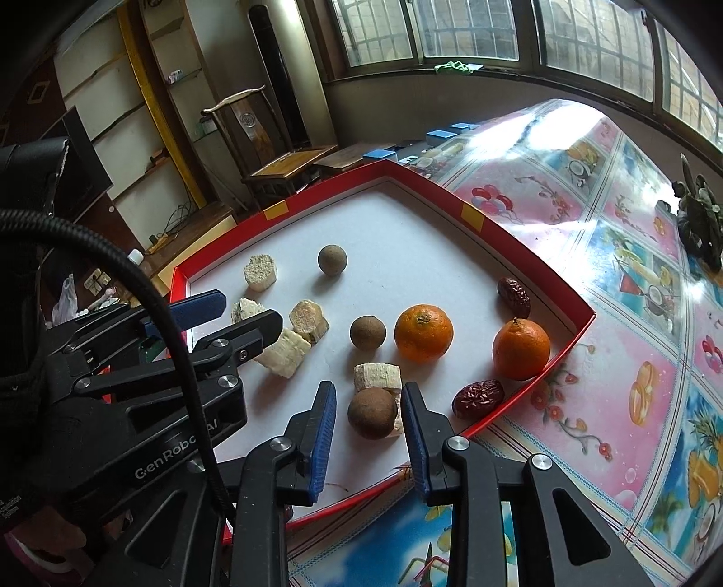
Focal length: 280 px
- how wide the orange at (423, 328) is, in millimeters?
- 32 mm.
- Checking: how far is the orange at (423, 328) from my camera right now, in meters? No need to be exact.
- 0.15 m.
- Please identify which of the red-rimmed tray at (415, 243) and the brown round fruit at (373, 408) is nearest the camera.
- The brown round fruit.
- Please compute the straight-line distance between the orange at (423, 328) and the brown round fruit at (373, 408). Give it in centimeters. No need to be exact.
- 5 cm.
